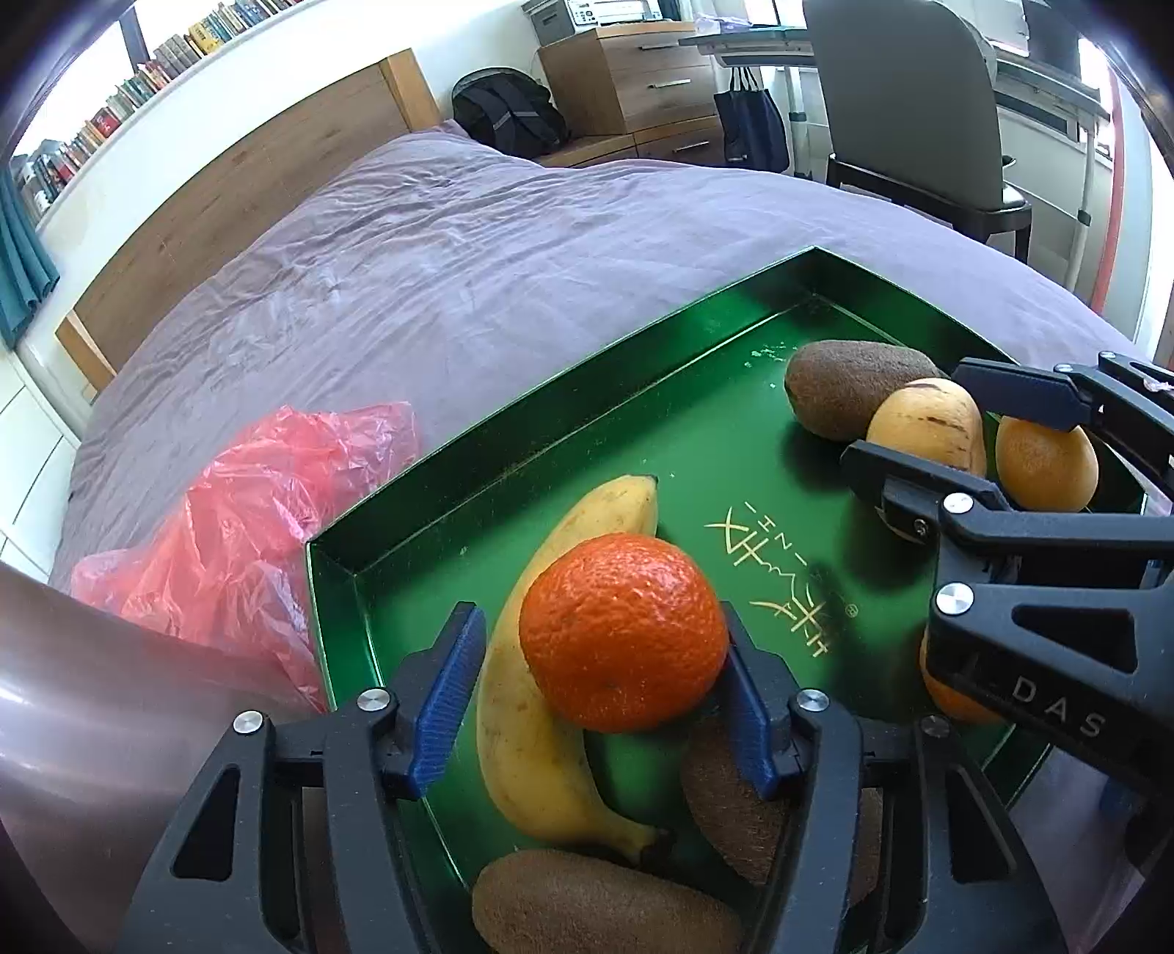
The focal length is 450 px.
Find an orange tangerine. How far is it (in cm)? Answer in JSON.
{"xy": [624, 633], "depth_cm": 8.5}
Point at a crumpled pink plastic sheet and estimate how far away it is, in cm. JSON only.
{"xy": [235, 529], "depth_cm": 16.3}
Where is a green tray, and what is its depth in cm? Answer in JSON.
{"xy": [514, 434], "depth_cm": 19.1}
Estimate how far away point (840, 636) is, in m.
0.12
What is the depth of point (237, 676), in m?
0.11
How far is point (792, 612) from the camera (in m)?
0.13
